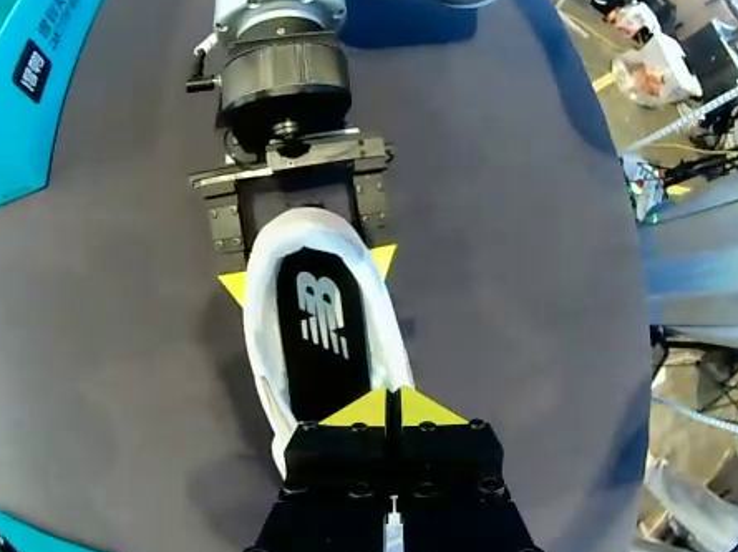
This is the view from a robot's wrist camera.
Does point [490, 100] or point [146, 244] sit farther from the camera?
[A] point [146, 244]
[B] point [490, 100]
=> [B]
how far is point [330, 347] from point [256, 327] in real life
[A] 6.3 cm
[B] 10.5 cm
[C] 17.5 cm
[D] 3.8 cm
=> [A]
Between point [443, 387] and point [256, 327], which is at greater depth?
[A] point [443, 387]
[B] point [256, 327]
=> [A]
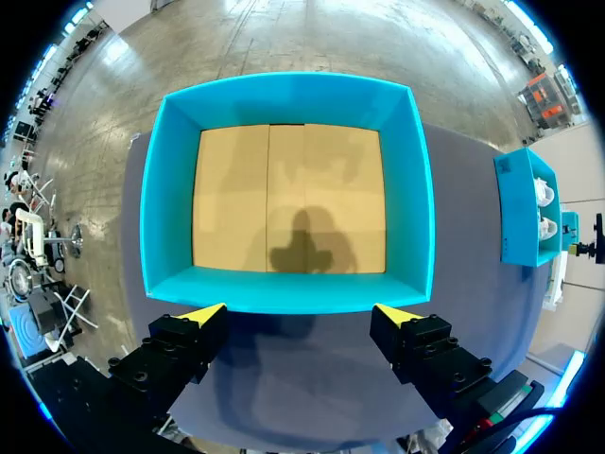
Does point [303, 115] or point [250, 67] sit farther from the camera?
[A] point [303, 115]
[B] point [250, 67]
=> [B]
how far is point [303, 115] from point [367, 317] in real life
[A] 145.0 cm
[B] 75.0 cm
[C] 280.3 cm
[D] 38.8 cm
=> [D]
